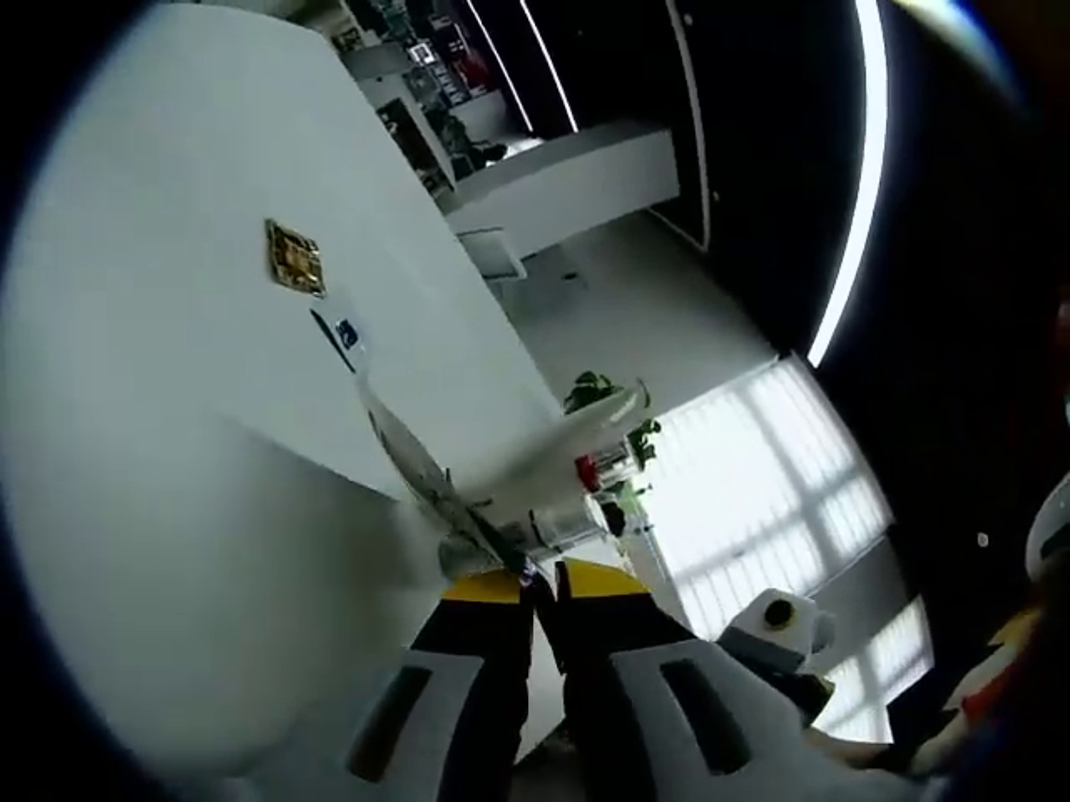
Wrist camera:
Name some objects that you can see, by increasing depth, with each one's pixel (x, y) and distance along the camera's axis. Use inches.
- gold square packet: [295, 259]; 8.2 in
- red object: [585, 468]; 11.1 in
- white window blind: [756, 482]; 86.1 in

